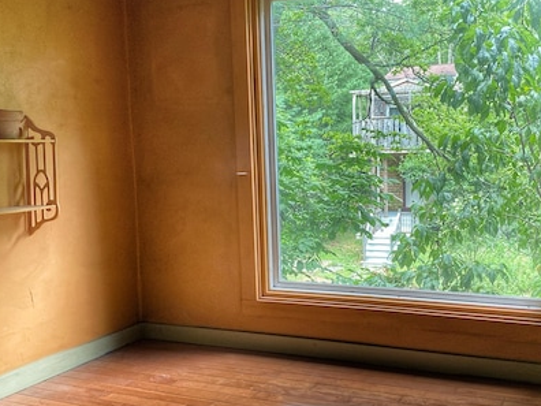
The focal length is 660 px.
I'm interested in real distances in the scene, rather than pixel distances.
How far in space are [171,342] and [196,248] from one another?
2.06 ft

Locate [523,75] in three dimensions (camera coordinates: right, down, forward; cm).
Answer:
(125, -62, 315)

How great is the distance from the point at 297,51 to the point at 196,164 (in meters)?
0.92

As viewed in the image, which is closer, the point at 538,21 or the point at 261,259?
the point at 538,21

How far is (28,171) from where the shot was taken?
11.6 ft

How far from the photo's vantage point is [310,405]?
3.04m

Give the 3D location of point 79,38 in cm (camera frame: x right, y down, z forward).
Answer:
(-110, -95, 385)

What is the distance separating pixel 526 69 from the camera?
314 cm

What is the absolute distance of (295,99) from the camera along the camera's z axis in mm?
3790

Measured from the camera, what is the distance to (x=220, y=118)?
3908 mm

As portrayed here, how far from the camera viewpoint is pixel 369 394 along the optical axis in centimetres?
314

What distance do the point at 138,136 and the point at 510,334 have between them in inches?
98.2

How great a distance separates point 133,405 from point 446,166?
6.44 feet

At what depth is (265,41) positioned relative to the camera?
3.80 metres

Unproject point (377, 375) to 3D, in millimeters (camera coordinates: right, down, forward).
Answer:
(559, 895, 3390)

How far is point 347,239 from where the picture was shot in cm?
372

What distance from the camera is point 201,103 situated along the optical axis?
3.96 metres

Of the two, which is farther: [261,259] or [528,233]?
[261,259]

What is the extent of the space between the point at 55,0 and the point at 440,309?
2.68m

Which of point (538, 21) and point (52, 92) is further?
point (52, 92)

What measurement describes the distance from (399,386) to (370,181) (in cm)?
111
